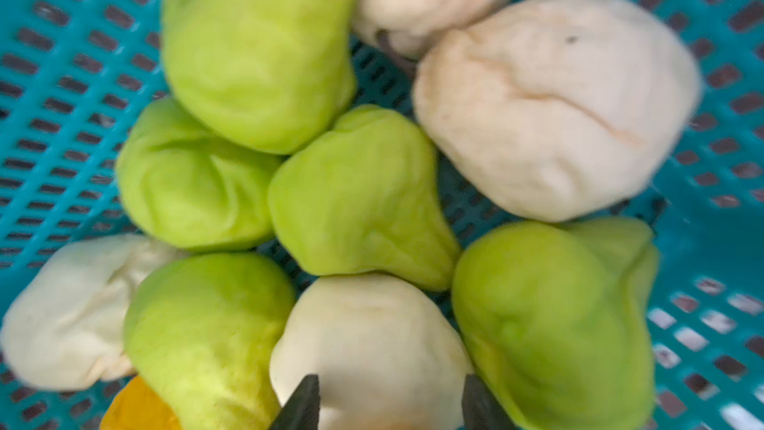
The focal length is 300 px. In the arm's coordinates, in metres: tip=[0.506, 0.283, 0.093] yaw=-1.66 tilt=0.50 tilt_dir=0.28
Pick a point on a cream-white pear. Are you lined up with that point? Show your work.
Cream-white pear: at (367, 349)
Going straight down, the gripper lands at: (391, 390)
Error right in the picture ≈ -0.007 m
Error up in the picture ≈ 0.013 m
Picture right, in the arm's axes = (cos(yaw), sin(yaw)) = (cos(-1.66), sin(-1.66)) = (-0.089, -0.996)
Picture up, in the arm's axes = (-sin(yaw), cos(yaw)) = (0.996, -0.089)
Move = error right × picture right + error up × picture up = -0.007 × (-0.089, -0.996) + 0.013 × (0.996, -0.089) = (0.014, 0.006) m
New position = tip + move = (0.506, 0.283) + (0.014, 0.006) = (0.520, 0.289) m
Length of the move = √(0.014² + 0.006²) = 0.015 m
Lined up (within 0.02 m)? 0.015 < 0.02, so yes
